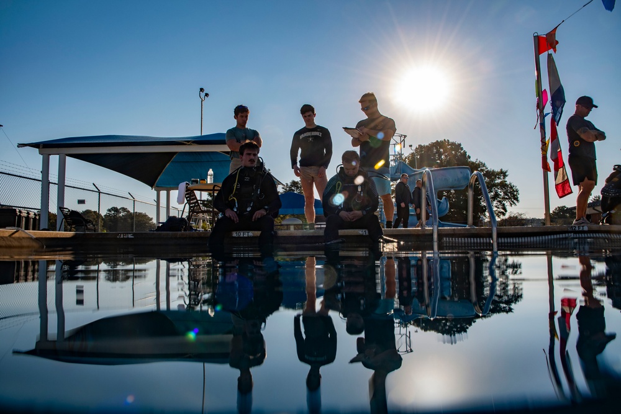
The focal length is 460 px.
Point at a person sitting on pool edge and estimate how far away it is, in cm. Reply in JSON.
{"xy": [246, 200], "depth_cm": 480.6}
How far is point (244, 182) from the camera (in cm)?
486.9
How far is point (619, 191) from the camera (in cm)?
645.4
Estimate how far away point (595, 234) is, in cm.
565.8
